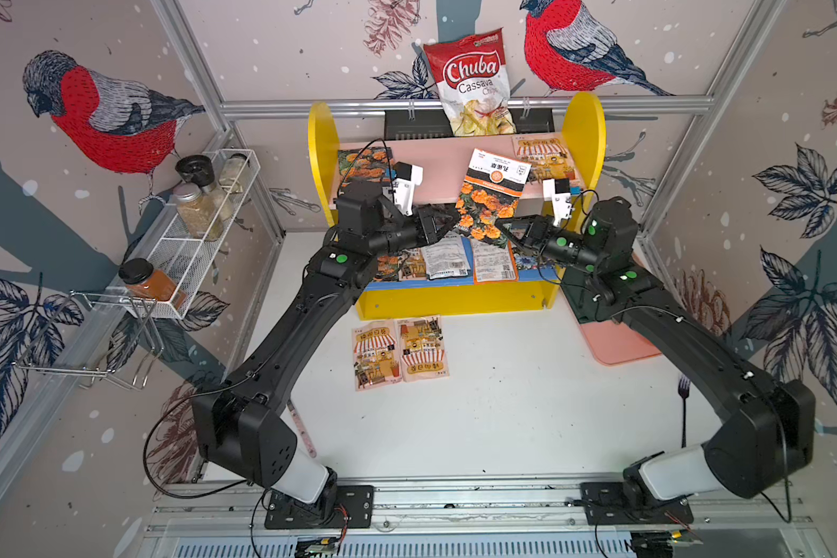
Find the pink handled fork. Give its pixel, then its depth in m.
(311, 451), 0.813 m
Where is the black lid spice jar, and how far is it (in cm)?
(198, 169), 74.4 cm
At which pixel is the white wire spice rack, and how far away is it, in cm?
(163, 279), 64.2 cm
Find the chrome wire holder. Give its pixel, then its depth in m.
(98, 336), 0.598 m
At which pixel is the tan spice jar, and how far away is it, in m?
(197, 209), 0.725 m
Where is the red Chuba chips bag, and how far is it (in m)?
(470, 72), 0.833 m
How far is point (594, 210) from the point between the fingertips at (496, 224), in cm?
18.5
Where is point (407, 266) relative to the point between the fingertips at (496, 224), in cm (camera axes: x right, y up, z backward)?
-18.5, -8.1, -23.3
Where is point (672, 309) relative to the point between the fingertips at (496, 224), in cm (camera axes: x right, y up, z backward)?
21.8, -13.4, 18.2
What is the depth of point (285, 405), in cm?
45.7
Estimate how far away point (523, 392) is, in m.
0.90
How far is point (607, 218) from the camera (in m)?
0.57
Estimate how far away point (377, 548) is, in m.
0.71
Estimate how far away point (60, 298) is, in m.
0.59
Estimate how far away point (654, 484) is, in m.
0.62
